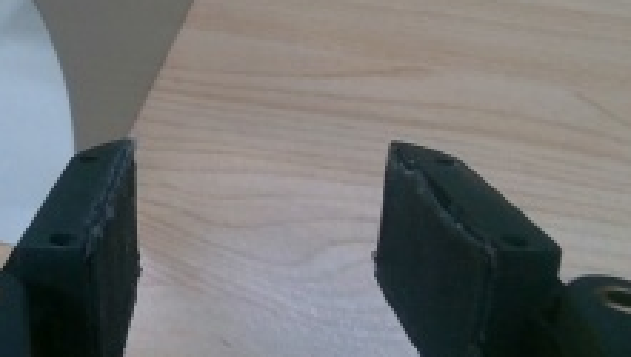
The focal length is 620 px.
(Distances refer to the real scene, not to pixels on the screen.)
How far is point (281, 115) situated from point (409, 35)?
0.056 m

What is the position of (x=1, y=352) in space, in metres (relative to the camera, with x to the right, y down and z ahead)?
(-0.030, 0.017, 0.055)

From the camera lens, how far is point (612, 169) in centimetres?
18.8

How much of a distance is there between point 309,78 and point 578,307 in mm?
148

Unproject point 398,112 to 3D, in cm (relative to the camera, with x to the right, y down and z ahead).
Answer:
(2.5, -2.1, 20.0)

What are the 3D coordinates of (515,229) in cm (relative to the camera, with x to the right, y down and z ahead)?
(2.4, 0.6, 8.0)

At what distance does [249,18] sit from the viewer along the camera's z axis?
227 mm

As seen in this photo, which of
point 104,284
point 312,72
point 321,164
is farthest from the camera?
point 312,72

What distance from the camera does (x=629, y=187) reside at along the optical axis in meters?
0.185

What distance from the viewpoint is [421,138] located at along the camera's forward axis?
7.67 inches

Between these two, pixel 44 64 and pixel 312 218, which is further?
pixel 44 64

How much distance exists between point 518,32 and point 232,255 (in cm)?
12.4

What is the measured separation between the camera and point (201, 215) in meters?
0.178

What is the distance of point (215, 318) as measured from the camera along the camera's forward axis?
160mm

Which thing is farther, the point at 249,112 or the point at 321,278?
the point at 249,112

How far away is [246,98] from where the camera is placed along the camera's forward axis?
0.204 metres

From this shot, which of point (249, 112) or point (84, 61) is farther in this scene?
point (249, 112)

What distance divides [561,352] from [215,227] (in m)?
0.115

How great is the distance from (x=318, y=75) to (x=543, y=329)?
5.70 inches

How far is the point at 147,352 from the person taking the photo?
154mm

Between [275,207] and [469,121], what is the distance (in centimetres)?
6.6

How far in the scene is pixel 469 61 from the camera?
213 mm

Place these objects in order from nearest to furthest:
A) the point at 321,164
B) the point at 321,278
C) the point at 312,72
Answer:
the point at 321,278
the point at 321,164
the point at 312,72
